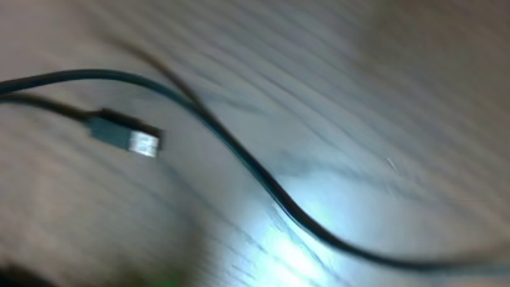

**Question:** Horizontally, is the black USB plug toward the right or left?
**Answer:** left

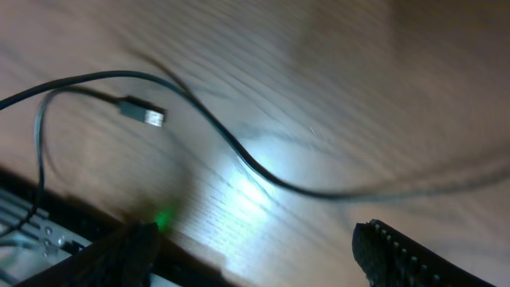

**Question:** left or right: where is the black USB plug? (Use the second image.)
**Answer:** left

